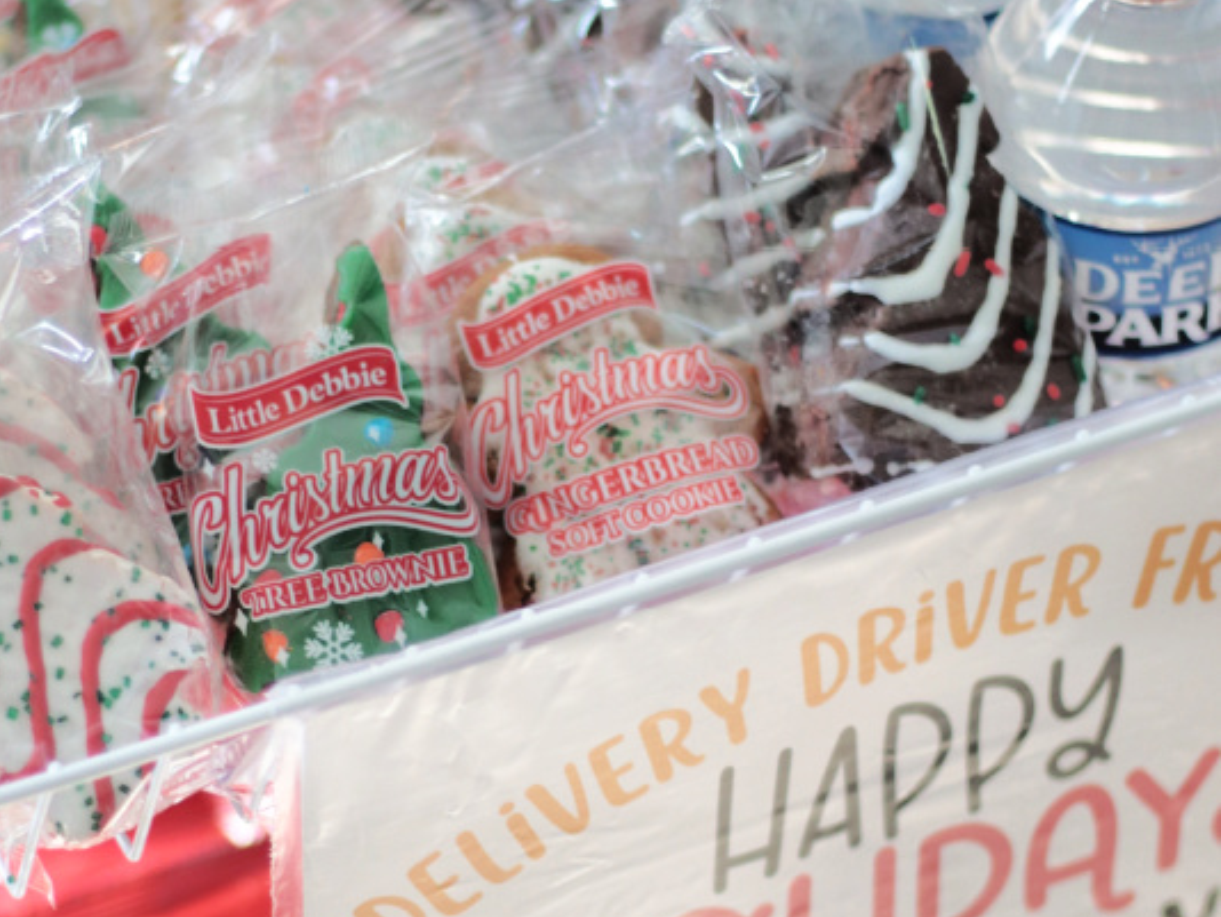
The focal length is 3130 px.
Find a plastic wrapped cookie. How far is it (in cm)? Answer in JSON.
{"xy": [602, 424], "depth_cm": 58.2}
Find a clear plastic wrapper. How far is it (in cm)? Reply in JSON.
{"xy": [1, 495], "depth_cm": 54.0}
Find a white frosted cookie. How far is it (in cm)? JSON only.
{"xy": [3, 616], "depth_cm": 53.9}
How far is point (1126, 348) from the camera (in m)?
0.595
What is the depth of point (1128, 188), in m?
0.618
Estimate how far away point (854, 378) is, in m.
0.579
